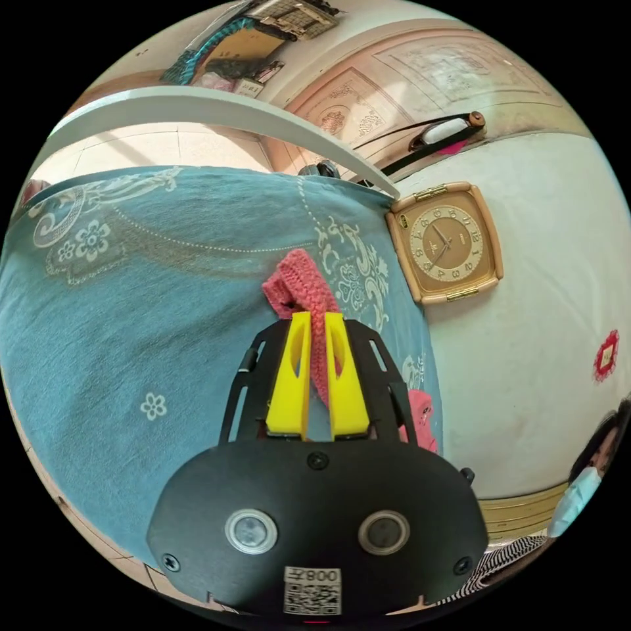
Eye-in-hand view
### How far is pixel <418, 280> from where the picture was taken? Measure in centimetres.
63

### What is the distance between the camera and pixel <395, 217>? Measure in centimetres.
58

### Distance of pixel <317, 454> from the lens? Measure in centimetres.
5

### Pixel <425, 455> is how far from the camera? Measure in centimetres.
5

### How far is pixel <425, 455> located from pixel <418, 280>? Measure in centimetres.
71

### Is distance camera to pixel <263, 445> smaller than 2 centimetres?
No.

